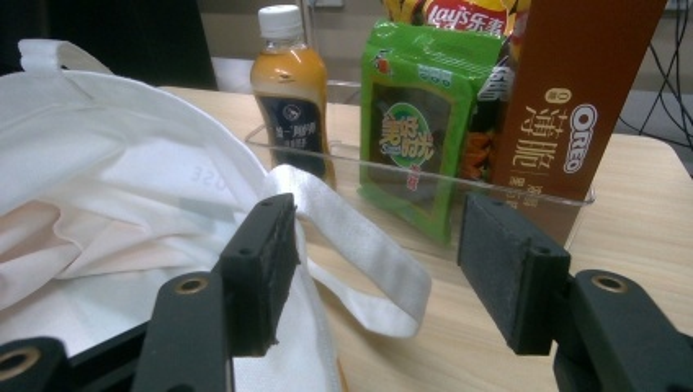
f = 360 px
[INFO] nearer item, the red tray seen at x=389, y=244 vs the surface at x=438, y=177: not in this picture
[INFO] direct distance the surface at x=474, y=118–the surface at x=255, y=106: 39.7 cm
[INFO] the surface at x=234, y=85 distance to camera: 249.0 cm
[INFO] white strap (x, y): x=368, y=245
